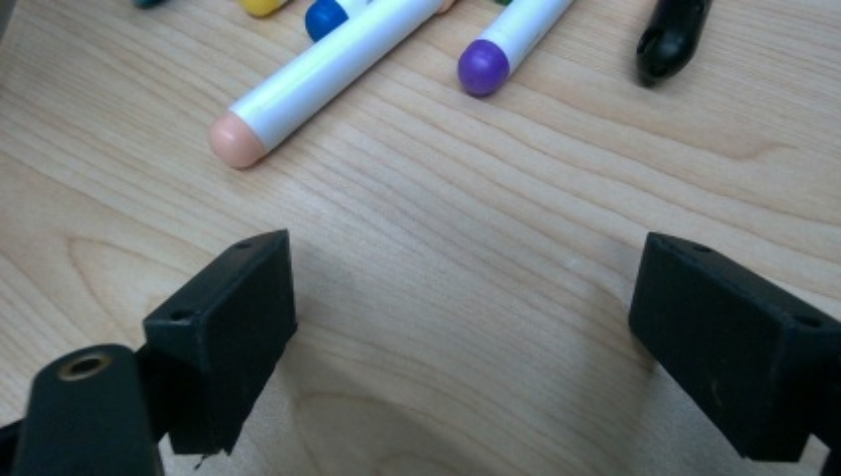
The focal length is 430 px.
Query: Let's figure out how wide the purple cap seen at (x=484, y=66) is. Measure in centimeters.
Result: 1.5 cm
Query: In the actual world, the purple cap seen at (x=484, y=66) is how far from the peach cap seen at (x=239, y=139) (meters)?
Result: 0.072 m
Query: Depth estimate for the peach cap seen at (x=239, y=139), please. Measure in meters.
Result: 0.114 m
